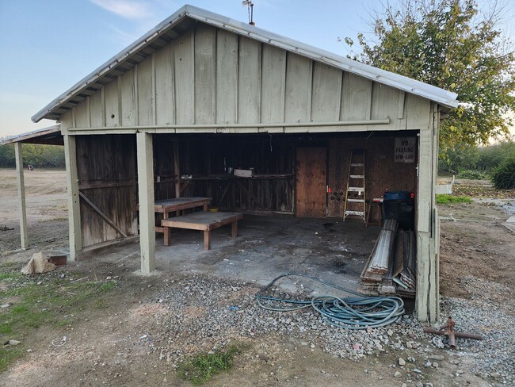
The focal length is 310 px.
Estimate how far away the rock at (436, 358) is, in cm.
293.8
